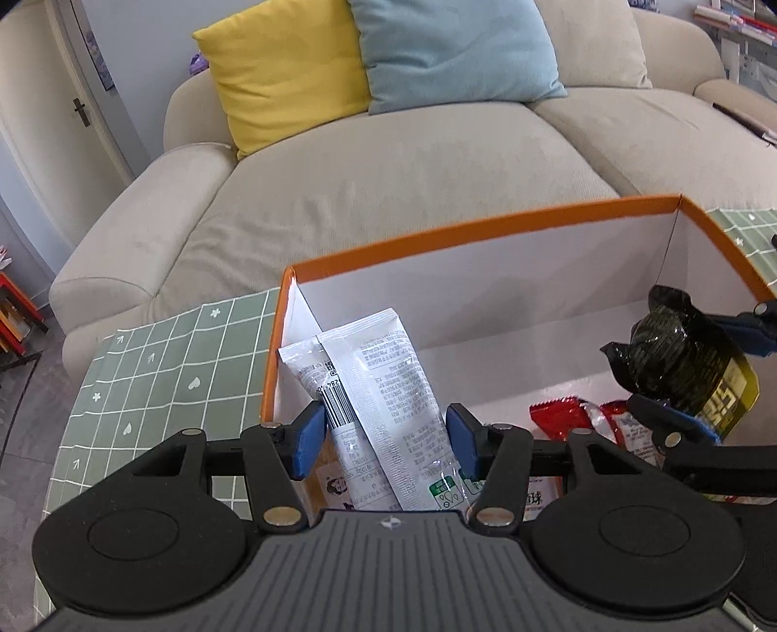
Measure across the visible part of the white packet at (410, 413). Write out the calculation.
Real size ≈ 3.2 cm
Opposite edges: (366, 435), (436, 401)
Size in the image = √((436 − 366)² + (435 − 401)²) = 78 px
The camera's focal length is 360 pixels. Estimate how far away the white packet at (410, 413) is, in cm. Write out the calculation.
Depth = focal length × real size ÷ size in the image = 360 × 3.2 ÷ 78 = 14.8 cm
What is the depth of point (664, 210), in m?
0.194
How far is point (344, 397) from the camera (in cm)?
14.6
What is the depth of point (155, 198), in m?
0.601
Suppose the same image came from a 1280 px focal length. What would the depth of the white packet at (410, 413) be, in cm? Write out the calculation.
Depth = focal length × real size ÷ size in the image = 1280 × 3.2 ÷ 78 = 52.5 cm
